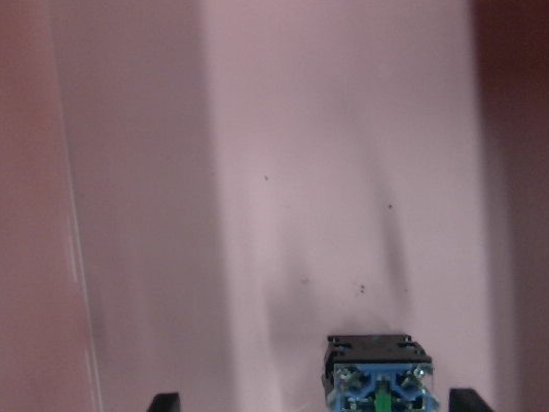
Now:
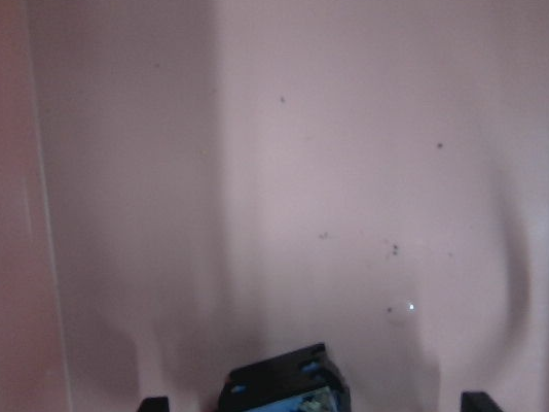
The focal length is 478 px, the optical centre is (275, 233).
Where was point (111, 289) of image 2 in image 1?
[169, 321]
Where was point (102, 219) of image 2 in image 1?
[160, 263]
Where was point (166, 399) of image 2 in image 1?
on the gripper
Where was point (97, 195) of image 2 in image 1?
[156, 243]
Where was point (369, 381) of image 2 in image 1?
hidden
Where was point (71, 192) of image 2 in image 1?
[135, 242]
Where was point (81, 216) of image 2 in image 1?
[143, 262]
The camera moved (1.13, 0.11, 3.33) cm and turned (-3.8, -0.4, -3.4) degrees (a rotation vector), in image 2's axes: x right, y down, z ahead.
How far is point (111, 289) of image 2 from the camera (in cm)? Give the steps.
In image 1: (169, 321)
Lens distortion: small
With the camera's turn undone = (169, 321) rotated by (3.8, 0.4, 3.4) degrees = (169, 282)
Shift in x = 169 - 111 = 58 px
Pixels from centre = 169 - 275 = -106 px
Depth = (focal length × move right - pixels from centre × move ahead) / shift = (478 × 1.13 - (-106) × 3.33) / 58 = (540.14 - (-352.98)) / 58 = 893.12 / 58 = 15.4 cm
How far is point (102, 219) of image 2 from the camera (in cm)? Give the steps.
In image 1: (160, 263)
Lens distortion: small
With the camera's turn undone = (160, 263) rotated by (3.8, 0.4, 3.4) degrees = (163, 225)
Shift in x = 163 - 102 = 61 px
Pixels from centre = 163 - 275 = -112 px
Depth = (focal length × move right - pixels from centre × move ahead) / shift = (478 × 1.13 - (-112) × 3.33) / 61 = (540.14 - (-372.96)) / 61 = 913.1 / 61 = 15.0 cm
